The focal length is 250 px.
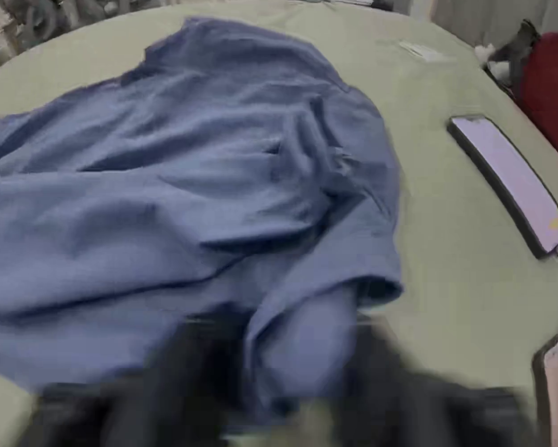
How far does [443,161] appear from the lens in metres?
0.176

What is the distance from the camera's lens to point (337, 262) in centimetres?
10.5

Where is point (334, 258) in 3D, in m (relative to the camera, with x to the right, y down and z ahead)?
(0.024, 0.015, 0.106)

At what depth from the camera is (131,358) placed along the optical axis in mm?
94

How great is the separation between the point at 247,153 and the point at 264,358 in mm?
115

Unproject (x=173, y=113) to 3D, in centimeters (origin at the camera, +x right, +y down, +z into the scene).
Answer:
(-9.0, -9.0, 18.7)

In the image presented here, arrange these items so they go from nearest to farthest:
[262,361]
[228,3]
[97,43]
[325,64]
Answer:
[262,361] → [325,64] → [97,43] → [228,3]

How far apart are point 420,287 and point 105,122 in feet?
0.868

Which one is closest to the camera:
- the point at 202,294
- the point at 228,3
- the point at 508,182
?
the point at 202,294

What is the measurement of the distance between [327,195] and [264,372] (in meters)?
0.090

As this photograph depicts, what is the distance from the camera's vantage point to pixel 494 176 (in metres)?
0.161

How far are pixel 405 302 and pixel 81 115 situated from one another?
1.022 ft

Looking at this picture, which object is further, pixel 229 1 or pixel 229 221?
pixel 229 1

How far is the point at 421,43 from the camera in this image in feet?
1.207

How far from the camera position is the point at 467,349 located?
0.332ft

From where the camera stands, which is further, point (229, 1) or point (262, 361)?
point (229, 1)

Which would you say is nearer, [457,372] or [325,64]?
[457,372]

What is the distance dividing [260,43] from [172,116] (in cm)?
11.7

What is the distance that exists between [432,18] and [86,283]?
103.8 cm

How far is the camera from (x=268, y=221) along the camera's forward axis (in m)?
0.125

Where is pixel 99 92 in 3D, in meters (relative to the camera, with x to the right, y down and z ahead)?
(-0.204, -0.140, 0.211)

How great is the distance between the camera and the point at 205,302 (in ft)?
0.357

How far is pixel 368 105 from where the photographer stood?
18.6cm
